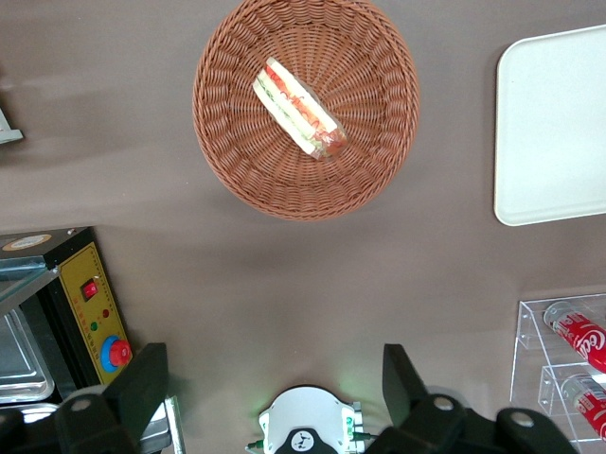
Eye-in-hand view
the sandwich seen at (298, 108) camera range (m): 0.432
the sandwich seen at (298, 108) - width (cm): 5.3
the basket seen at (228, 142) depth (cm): 52.2
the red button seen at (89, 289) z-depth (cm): 56.2
